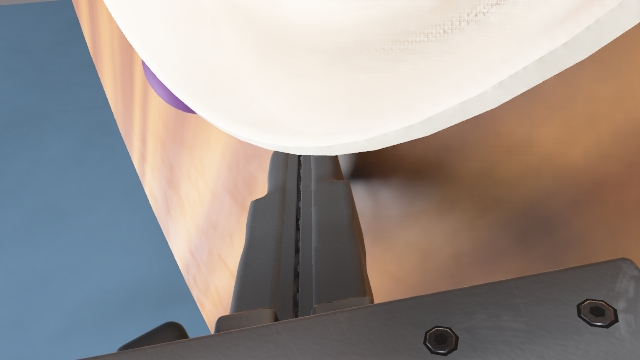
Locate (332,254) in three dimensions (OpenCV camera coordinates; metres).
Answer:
(0.003, 0.017, 0.098)

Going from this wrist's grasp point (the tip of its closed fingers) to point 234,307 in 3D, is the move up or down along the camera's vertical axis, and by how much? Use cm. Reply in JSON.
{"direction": "down", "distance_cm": 3.2}

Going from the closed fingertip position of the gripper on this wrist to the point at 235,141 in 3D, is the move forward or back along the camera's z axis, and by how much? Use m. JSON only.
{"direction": "forward", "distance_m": 0.058}

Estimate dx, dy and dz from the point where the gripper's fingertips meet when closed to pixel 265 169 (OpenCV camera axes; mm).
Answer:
(-21, 0, 45)

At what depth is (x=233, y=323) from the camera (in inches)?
3.31

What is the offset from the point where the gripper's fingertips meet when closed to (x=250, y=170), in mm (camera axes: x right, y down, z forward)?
(-29, 1, 56)

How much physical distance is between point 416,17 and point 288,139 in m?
0.036

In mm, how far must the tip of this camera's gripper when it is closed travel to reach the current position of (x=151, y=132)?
194

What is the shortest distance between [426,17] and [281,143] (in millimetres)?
37

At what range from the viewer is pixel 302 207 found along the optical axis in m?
0.117

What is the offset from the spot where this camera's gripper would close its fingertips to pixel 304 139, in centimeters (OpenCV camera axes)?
(0.2, -0.1, -8.5)

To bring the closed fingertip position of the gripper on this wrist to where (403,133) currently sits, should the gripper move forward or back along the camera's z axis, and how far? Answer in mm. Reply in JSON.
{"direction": "back", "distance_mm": 101}

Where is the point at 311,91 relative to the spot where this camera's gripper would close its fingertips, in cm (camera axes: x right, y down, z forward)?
(0.3, -1.2, -7.0)

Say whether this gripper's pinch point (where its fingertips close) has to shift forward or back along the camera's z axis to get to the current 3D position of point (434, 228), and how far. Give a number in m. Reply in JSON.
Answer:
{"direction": "back", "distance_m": 0.023}

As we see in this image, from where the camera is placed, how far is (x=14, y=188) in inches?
50.51

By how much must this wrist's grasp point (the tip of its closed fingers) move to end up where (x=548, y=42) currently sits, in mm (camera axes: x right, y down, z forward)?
(24, -7, -117)

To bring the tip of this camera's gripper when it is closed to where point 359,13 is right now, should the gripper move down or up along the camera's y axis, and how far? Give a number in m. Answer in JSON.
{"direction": "up", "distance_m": 0.032}

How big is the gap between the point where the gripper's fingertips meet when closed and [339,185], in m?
0.036

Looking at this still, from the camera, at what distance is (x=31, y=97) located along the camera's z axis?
4.841ft

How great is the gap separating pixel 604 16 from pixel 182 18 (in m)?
0.107
